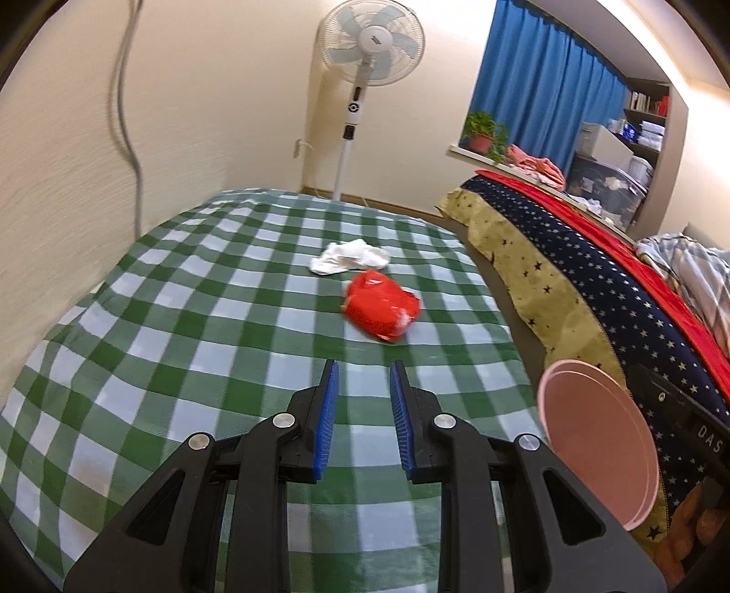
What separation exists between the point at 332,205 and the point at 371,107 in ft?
3.54

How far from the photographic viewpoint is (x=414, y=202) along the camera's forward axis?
1.53 metres

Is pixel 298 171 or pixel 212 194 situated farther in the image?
pixel 298 171

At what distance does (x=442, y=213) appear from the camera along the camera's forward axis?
117.8cm

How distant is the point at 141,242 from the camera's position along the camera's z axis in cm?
26.1

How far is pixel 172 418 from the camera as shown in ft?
0.46

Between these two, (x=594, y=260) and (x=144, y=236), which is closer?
(x=144, y=236)

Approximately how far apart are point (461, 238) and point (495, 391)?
852 millimetres

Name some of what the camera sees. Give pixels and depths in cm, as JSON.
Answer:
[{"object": "crinkled red wrapper", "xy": [382, 311], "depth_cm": 25.3}]

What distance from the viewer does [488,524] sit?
0.130 ft

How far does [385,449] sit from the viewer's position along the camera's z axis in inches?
6.59

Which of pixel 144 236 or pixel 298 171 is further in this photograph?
pixel 298 171

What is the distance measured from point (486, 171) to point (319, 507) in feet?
3.81

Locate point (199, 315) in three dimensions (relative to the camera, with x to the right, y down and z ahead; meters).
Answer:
(-0.146, 0.015, 0.216)

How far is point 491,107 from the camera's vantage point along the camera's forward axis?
1.66 m

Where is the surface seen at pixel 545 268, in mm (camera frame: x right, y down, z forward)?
(390, -65, 519)

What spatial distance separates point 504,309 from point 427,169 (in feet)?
3.47

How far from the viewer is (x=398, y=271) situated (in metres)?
0.35
